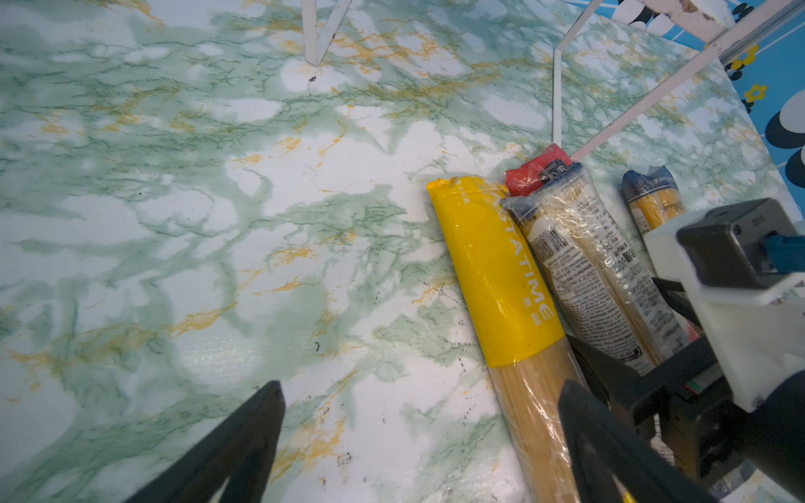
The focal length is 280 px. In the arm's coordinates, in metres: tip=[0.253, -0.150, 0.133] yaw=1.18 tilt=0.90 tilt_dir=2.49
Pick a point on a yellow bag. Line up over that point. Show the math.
Yellow bag: at (492, 261)
Spot straight below the gripper: (364, 376)
Offset right in the image: about 0.093 m
Offset up in the image: about 0.079 m
Image right, in the arm's axes = (cos(yaw), sin(yaw)) = (cos(1.18), sin(1.18)) = (0.381, 0.925)
Image up, in the arm's axes = (-sin(yaw), cos(yaw)) = (-0.925, 0.381)
Move = offset right * image right + offset up * image up = 0.093 * (0.381, 0.925) + 0.079 * (-0.925, 0.381) = (-0.038, 0.116) m
New position = tip + move = (0.253, -0.150) + (-0.038, 0.116) = (0.215, -0.034) m
Distance to move = sqrt((-0.038)^2 + 0.116^2) = 0.122 m
Lined up already (within 0.02 m)? 0.122 >= 0.02, so no
